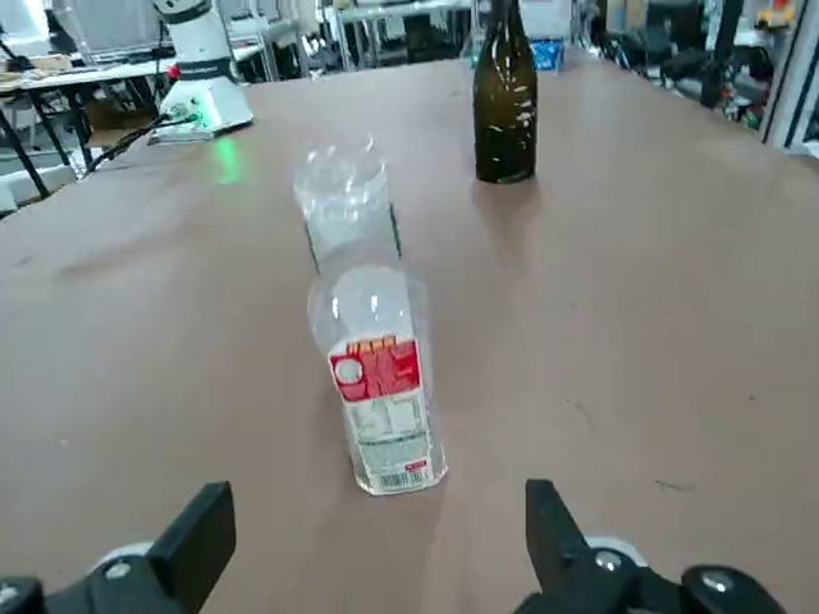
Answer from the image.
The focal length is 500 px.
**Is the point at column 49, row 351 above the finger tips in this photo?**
Yes.

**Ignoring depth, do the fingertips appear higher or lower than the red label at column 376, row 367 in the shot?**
The fingertips are lower in the shot.

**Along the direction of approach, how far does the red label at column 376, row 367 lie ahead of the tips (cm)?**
8.1 cm from the fingertips.

